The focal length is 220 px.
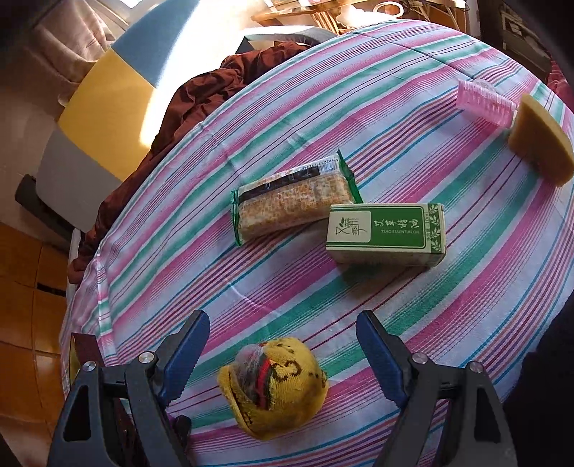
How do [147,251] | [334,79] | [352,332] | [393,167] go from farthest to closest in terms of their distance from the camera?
[147,251]
[334,79]
[393,167]
[352,332]

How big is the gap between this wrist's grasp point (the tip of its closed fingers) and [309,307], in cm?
2.9

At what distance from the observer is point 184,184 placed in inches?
10.51

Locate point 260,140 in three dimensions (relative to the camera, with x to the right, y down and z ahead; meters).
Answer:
(-0.024, -0.125, 0.228)

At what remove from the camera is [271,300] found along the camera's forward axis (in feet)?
0.544

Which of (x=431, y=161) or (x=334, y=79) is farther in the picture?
(x=334, y=79)

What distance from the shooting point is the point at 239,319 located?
0.172 metres

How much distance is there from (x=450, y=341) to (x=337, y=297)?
0.281 ft

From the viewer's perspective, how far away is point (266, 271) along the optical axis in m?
0.176

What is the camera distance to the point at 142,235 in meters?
0.279

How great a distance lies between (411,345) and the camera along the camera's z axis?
112mm

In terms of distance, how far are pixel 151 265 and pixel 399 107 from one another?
340 millimetres

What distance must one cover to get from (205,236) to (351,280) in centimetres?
15.0

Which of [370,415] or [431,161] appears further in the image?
[431,161]

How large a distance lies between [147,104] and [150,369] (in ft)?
2.942

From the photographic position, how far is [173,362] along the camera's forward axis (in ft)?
0.231

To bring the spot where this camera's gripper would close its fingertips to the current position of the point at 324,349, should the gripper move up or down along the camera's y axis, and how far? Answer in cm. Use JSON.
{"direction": "down", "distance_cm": 3.0}

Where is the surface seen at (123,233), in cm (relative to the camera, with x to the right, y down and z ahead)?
(-28.0, -3.1, 31.4)

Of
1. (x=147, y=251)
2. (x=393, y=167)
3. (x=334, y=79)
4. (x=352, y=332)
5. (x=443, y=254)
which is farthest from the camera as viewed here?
(x=147, y=251)

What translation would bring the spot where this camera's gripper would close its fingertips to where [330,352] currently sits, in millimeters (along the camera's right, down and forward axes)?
(31, 32, 5)

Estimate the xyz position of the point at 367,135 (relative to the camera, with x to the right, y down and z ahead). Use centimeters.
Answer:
(7.9, -10.6, 17.2)

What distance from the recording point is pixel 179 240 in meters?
0.234

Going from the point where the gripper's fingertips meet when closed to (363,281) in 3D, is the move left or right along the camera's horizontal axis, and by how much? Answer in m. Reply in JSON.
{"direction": "right", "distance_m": 0.053}

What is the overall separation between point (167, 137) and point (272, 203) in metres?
0.410

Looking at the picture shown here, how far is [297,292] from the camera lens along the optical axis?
0.520 feet

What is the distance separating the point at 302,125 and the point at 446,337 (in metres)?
0.230

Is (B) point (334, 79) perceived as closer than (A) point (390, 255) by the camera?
No
